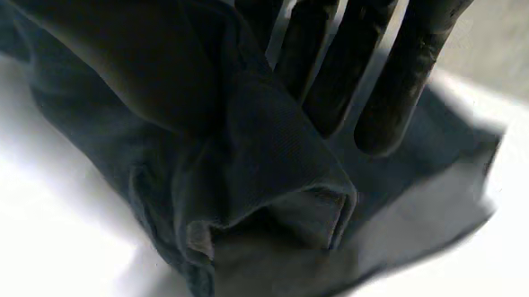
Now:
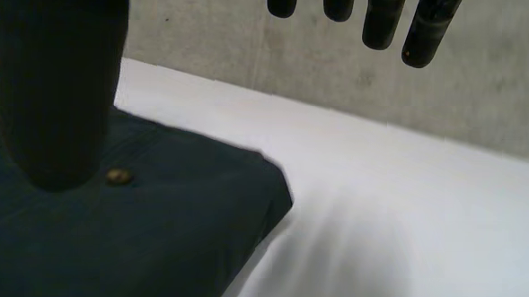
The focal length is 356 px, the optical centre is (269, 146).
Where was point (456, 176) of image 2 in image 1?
[462, 101]
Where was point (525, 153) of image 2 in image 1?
[519, 96]
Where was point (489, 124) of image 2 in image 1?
[494, 65]
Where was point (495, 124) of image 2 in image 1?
[499, 66]
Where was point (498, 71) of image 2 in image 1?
[514, 16]
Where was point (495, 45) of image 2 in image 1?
out of view
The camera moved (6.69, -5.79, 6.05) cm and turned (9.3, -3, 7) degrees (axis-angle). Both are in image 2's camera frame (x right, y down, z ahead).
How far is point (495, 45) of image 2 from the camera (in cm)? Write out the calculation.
Same point in image 1: out of view, so can't triangulate
Depth by eye ≈ 52.7 cm
